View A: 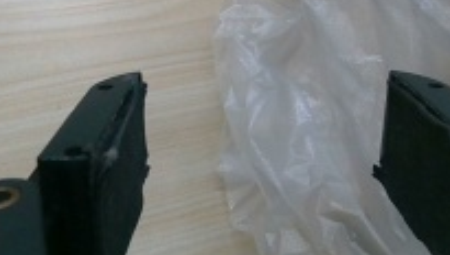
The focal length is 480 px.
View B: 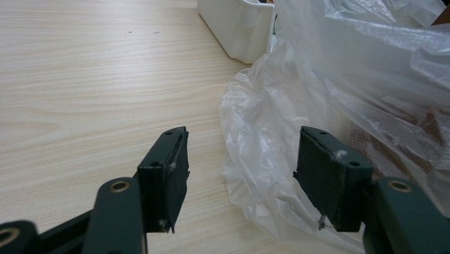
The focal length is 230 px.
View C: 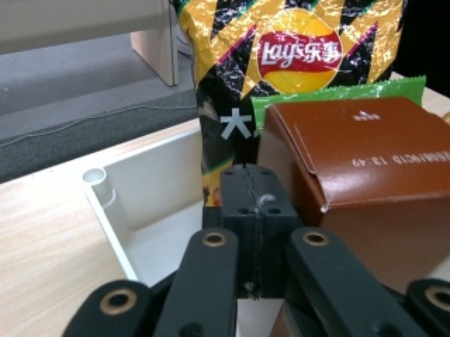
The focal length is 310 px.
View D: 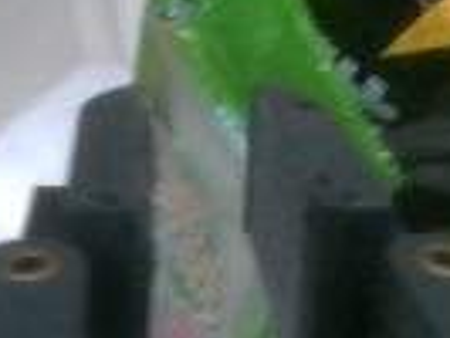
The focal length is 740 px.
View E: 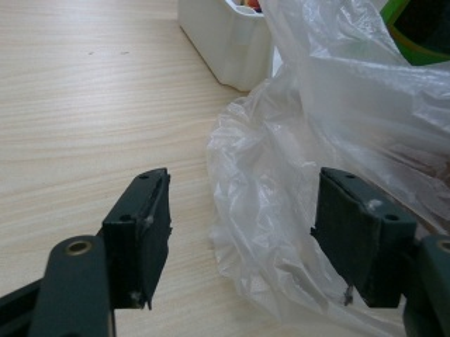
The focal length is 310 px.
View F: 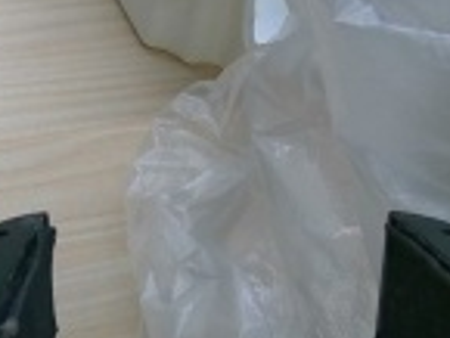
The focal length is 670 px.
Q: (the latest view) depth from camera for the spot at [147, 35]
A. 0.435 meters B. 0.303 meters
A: B
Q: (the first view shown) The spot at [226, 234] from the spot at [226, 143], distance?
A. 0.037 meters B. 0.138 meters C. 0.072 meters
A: A
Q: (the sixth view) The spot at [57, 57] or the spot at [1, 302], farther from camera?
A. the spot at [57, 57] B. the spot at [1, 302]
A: A
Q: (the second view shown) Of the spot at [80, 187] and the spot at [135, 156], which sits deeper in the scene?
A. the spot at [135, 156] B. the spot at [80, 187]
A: A
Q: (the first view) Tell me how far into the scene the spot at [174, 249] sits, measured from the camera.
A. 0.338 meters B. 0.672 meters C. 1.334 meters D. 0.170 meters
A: D
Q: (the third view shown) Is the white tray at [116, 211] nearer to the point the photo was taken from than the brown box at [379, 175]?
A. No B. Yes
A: A
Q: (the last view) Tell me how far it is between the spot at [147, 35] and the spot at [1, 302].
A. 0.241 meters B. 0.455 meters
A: A
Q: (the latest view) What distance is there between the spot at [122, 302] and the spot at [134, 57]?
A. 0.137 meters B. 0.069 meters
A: A
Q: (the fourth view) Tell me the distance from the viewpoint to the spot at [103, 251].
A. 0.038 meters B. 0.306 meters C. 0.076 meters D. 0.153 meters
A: C
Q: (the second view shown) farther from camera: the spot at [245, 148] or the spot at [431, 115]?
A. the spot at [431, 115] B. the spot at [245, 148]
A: B
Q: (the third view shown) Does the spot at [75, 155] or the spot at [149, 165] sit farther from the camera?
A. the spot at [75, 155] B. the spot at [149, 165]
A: A
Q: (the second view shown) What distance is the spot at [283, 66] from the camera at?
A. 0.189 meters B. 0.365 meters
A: A
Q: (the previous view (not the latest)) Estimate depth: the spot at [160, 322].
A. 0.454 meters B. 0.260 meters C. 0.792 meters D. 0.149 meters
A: D
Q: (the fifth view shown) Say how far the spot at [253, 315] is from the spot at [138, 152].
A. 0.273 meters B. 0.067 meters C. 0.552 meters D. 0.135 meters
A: D
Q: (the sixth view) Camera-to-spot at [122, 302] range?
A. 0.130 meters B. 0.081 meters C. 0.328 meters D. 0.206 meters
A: D
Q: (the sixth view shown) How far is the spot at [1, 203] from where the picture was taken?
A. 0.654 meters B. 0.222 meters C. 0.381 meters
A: B
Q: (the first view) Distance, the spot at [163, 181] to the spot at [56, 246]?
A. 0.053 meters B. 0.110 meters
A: B
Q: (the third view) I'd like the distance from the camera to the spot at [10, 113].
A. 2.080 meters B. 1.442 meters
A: B
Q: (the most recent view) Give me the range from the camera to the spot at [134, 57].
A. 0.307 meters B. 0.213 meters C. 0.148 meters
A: A
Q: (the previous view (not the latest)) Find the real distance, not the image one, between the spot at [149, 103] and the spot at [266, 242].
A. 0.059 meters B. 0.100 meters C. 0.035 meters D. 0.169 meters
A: D
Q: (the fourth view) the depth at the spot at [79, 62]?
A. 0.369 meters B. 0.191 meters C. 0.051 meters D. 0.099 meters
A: A
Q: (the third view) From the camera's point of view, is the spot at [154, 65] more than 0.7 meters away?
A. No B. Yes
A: B
